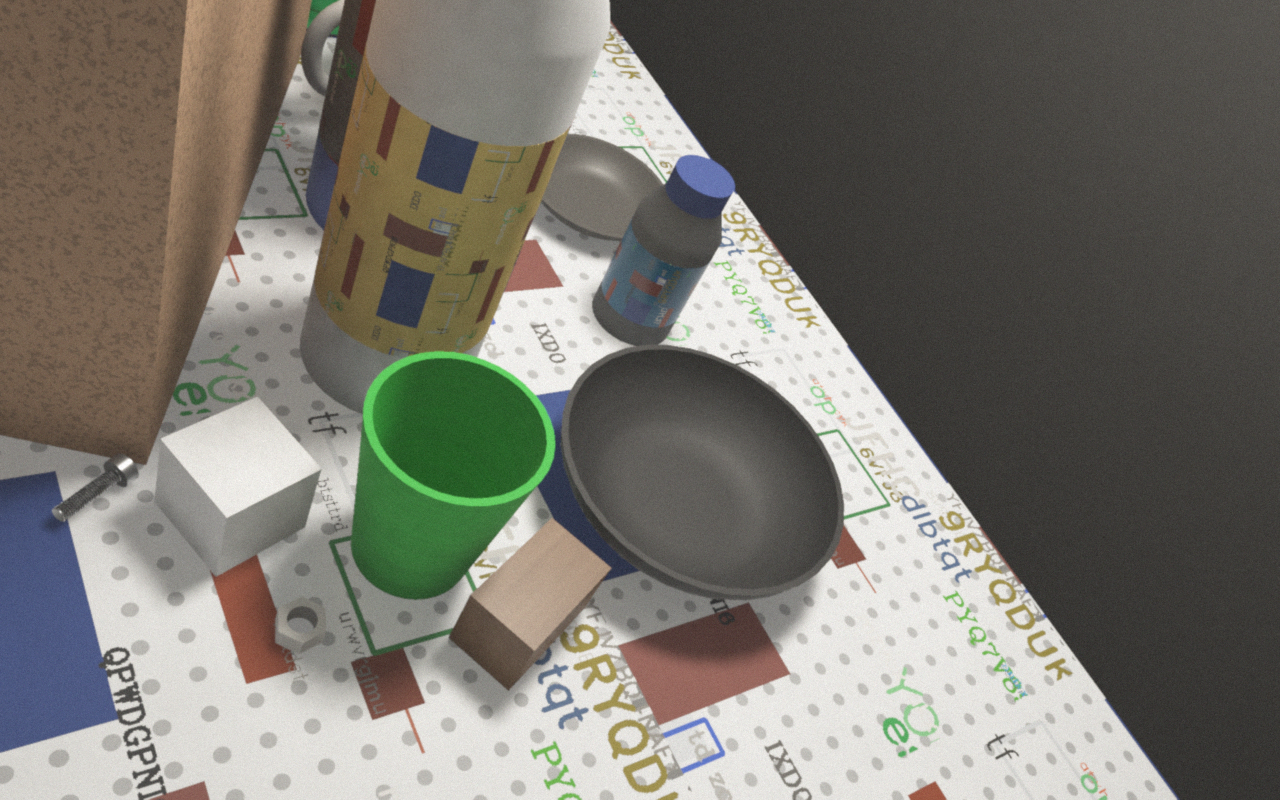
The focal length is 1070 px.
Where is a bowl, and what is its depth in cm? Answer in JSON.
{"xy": [700, 473], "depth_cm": 50.1}
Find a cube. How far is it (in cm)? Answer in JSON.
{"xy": [235, 484], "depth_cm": 36.6}
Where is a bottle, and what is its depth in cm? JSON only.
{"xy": [664, 253], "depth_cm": 50.4}
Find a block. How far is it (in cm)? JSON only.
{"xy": [528, 603], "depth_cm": 38.7}
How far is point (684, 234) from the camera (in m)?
0.499
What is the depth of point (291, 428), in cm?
43.6
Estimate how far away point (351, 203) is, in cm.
39.0
